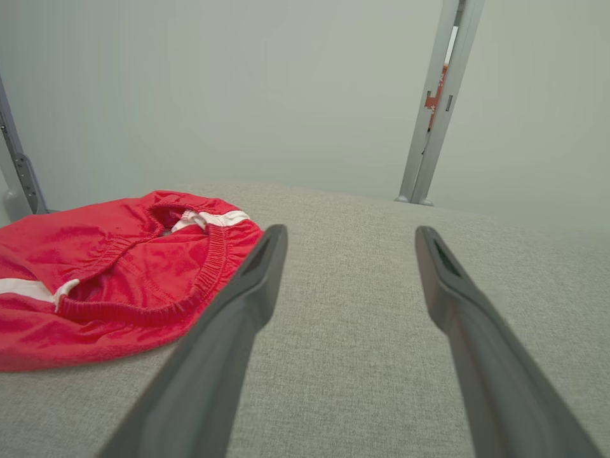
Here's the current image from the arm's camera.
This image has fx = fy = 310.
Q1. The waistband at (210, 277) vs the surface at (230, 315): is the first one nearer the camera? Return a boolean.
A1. false

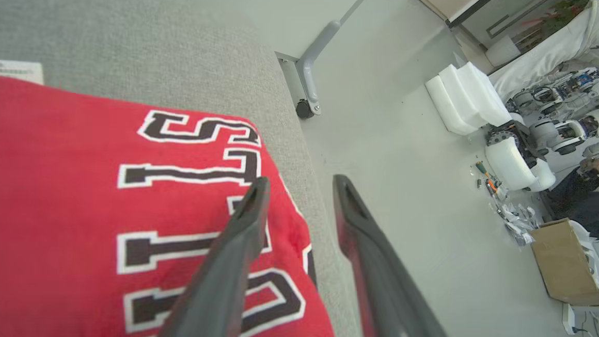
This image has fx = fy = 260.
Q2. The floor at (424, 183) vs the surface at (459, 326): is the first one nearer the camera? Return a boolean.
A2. false

